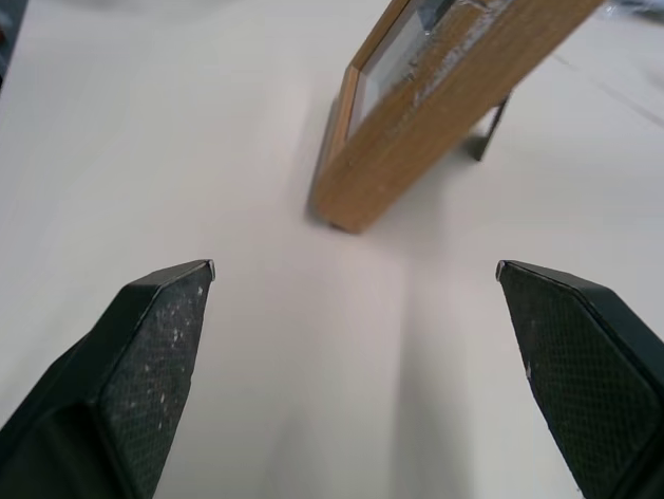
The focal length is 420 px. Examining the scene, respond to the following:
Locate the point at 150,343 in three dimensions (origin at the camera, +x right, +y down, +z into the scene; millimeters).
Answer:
(-30, 15, 67)

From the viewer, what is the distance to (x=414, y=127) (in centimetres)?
14.2

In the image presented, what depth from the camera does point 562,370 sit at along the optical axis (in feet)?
0.245

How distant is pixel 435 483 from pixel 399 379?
3.2 centimetres

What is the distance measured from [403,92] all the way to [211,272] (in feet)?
0.284

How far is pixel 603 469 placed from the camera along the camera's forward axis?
0.210 feet

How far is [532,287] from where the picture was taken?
0.088 meters

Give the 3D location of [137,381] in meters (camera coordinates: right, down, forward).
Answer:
(-0.030, 0.020, 0.063)

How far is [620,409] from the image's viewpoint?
0.201 feet

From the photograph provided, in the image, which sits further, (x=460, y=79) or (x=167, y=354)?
(x=460, y=79)

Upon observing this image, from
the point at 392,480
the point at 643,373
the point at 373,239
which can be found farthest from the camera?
the point at 373,239

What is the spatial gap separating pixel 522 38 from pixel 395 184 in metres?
0.060

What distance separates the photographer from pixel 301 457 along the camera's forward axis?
0.116 metres

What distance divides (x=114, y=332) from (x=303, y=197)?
0.133 metres

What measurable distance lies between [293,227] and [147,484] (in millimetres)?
122

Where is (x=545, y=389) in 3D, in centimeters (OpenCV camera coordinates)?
(4.1, 2.7, 8.0)

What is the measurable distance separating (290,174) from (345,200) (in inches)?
1.91

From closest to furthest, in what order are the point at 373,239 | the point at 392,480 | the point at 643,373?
1. the point at 643,373
2. the point at 392,480
3. the point at 373,239

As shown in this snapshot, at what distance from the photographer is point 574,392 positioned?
0.071m

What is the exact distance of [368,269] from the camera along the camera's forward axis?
168 mm

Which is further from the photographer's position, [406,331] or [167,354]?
[406,331]

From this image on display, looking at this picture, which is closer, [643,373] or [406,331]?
[643,373]

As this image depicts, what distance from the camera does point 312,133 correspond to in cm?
22.4
